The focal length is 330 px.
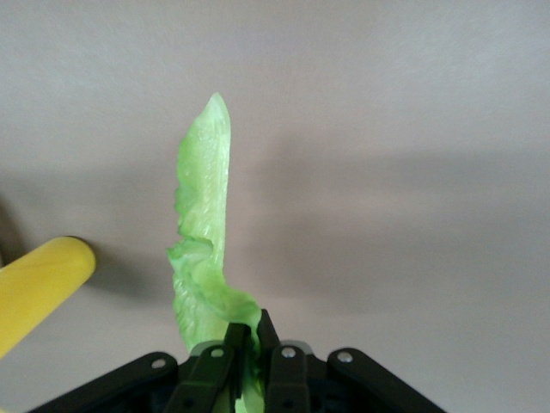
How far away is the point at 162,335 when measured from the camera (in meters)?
0.320

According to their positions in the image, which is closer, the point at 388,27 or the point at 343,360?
the point at 343,360

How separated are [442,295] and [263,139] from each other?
224 mm

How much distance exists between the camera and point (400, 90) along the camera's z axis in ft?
0.862

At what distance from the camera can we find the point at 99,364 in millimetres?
328

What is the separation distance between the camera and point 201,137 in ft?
0.533

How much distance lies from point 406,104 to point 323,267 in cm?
15.5

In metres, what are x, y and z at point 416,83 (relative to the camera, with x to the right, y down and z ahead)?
(0.110, -0.098, 0.261)

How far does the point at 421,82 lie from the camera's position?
0.857ft

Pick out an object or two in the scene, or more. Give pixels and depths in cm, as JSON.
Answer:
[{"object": "lettuce leaf", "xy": [202, 224], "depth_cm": 16.2}]

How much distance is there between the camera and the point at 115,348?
32.3 centimetres

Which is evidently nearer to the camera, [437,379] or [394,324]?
[394,324]

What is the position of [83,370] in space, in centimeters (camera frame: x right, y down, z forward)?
(-19.3, 16.2, 32.9)

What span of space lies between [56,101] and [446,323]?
0.399m

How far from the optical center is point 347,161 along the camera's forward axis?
27.7 centimetres

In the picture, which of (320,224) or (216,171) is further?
(320,224)

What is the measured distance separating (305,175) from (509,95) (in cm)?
17.6

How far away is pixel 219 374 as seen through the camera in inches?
4.09
